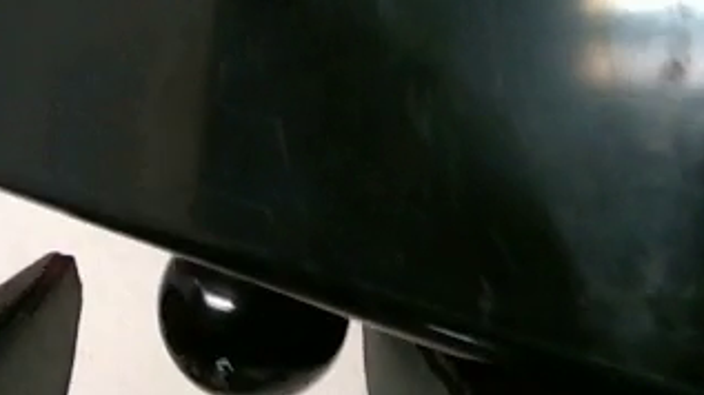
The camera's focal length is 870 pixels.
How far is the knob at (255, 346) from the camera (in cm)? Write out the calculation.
Actual size ~ 2.5 cm
Edge pixels: (160, 312), (322, 371)
Size in pixels = sqrt((322 - 160)**2 + (371 - 312)**2) = 172 px
Depth = focal length * actual size / size in pixels = 870 * 2.5 / 172 = 12.6 cm
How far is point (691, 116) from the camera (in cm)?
6.9
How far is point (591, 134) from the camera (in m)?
0.07
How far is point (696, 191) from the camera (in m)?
0.07
